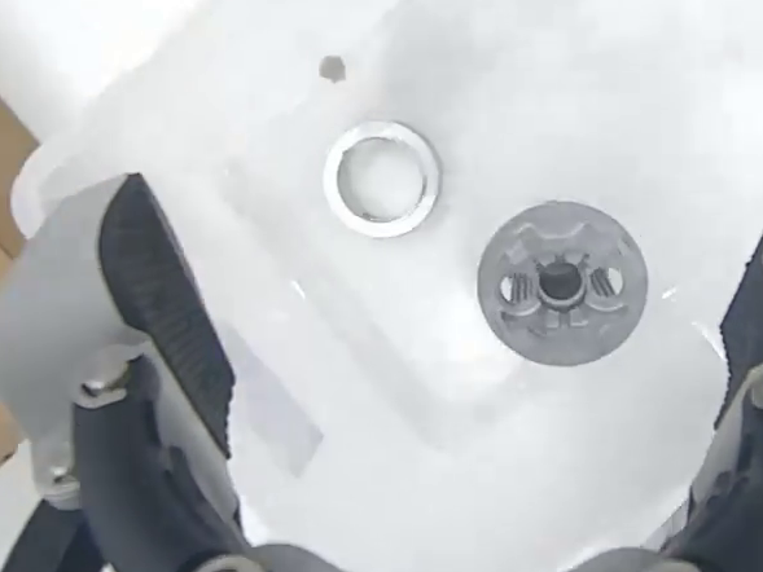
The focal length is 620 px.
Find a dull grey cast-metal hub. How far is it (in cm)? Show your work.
Location: (562, 273)
Opposite edges: (503, 225), (621, 343)
Size in the image = sqrt((621 - 503)^2 + (343 - 225)^2) = 167 px
Physical size: about 5.5 cm
Depth = focal length * physical size / size in the image = 620 * 5.5 / 167 = 20.4 cm
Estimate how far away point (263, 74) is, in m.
0.268
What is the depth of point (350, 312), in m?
0.279
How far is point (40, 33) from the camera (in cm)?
28.2
